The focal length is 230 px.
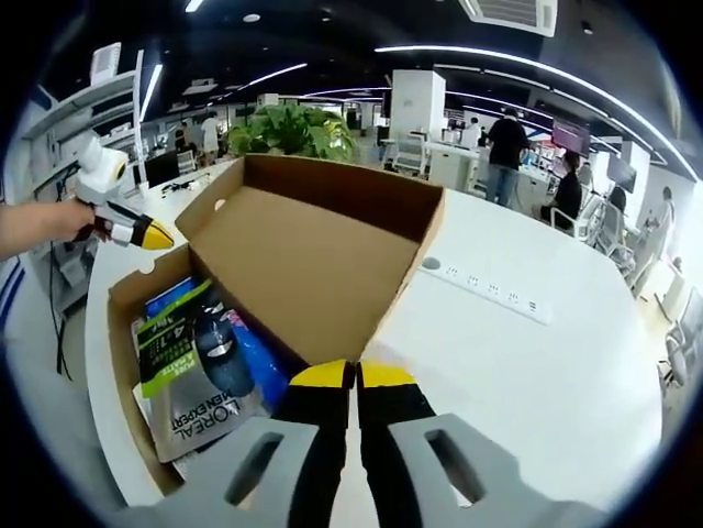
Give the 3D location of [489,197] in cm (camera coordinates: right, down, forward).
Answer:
(156.8, -71.6, 223.9)

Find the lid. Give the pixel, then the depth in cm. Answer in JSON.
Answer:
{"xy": [313, 259], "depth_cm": 20.9}

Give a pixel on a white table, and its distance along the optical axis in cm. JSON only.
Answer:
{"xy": [527, 363], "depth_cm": 21.9}

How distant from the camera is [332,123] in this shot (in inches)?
21.26

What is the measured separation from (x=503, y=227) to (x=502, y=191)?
6.751 ft

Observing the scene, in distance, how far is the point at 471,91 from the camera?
13.921 ft

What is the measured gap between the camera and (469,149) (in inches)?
155.80

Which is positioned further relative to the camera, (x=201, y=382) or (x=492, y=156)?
(x=492, y=156)

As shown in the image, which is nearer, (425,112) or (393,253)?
(393,253)

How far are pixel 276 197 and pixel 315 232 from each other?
94mm

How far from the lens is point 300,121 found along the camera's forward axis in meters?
0.497

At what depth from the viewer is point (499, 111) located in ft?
13.972

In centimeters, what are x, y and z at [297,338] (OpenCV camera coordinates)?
(-4.2, 6.0, 16.7)

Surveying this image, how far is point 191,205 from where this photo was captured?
0.267 meters

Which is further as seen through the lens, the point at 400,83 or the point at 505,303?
the point at 400,83

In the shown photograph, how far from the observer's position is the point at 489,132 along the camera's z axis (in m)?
1.938

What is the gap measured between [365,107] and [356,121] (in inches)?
19.47

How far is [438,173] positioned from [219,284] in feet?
10.009

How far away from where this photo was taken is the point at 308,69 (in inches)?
162.59
